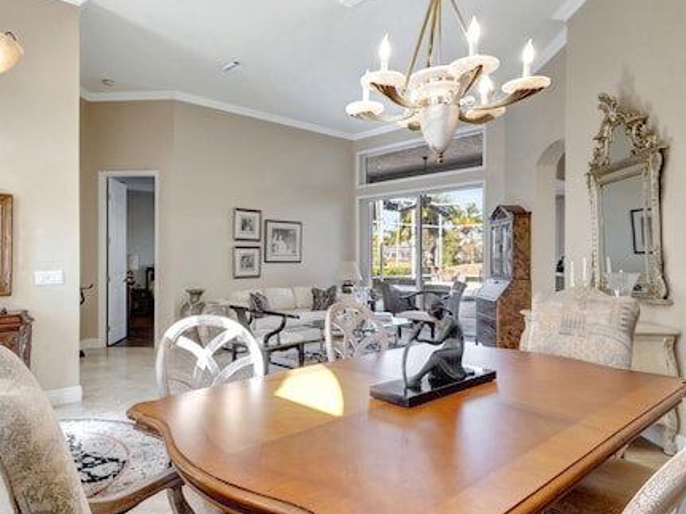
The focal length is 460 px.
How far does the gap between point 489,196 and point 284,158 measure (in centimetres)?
302

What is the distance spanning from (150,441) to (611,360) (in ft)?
8.91

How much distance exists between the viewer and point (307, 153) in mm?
7460

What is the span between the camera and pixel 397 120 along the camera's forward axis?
2.71 meters

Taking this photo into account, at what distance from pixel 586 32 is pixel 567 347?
2.81 meters

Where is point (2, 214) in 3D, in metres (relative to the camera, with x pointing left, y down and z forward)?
(2.57, -0.32, 3.23)

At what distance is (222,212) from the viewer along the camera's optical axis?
6285mm

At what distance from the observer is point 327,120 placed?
7.22m

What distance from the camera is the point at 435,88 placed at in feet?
7.25

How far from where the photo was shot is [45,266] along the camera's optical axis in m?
3.48

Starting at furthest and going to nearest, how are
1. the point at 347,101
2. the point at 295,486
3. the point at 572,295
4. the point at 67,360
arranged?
the point at 347,101, the point at 67,360, the point at 572,295, the point at 295,486

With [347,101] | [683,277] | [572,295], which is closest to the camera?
[572,295]

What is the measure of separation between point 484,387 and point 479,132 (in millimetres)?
5520

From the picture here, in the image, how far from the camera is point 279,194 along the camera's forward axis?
7021mm

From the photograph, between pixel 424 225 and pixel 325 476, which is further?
pixel 424 225

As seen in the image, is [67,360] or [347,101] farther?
[347,101]

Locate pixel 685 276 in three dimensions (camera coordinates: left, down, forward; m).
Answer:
(-1.99, 0.11, 2.98)

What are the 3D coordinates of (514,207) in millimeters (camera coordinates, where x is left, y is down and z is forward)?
(-1931, -573, 5544)

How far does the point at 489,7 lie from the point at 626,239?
219cm

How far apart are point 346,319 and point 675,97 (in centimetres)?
239

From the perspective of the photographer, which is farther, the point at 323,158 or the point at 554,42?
the point at 323,158

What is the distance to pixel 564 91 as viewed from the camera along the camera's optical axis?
465cm

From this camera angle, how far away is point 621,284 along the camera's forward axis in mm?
3407
